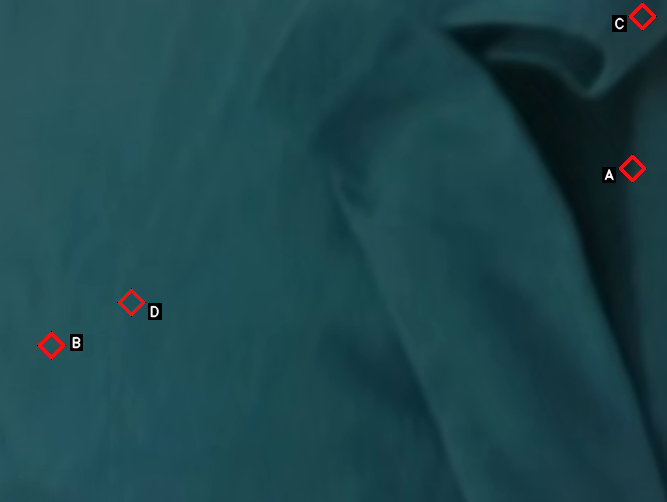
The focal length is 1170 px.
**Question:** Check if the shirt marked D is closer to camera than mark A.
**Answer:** No.

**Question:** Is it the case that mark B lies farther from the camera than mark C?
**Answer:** Yes.

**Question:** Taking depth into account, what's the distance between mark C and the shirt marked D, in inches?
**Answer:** They're about 6.1 inches apart.

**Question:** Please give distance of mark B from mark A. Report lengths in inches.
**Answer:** approx 6.5 inches

